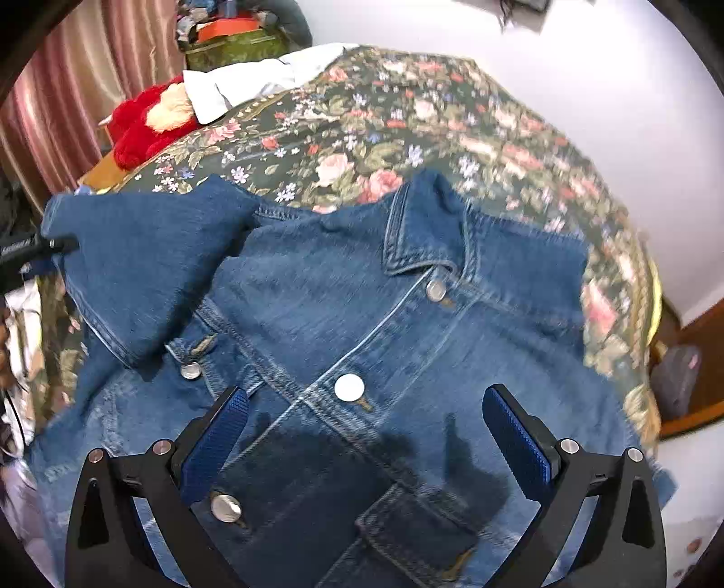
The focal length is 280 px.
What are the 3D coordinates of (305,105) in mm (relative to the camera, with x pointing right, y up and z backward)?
(-99, 333, -372)

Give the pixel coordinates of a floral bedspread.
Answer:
[407, 122]

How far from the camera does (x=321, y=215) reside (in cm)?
24.1

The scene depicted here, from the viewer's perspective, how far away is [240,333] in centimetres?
19.4

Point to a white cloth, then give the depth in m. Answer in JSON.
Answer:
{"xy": [254, 82], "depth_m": 0.400}

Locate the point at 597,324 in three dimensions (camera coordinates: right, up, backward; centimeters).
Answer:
(22.7, -2.0, -20.1)

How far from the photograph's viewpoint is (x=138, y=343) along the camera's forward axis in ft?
0.540

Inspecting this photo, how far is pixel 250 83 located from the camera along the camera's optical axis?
15.61 inches

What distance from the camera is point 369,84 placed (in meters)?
0.399

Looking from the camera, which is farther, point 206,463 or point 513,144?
point 513,144

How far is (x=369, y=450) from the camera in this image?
0.141 meters

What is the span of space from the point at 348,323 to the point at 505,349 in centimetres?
11.6

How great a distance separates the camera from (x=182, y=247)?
209 millimetres

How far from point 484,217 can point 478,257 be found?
0.131 feet

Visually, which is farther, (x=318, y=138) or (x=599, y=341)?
(x=318, y=138)

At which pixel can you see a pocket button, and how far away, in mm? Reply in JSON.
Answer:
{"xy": [190, 371], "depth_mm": 179}

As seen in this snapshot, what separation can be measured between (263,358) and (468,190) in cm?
24.5

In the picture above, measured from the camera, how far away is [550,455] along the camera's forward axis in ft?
0.195

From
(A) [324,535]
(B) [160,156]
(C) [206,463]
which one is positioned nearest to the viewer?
(C) [206,463]

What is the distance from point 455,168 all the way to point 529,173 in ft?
0.319
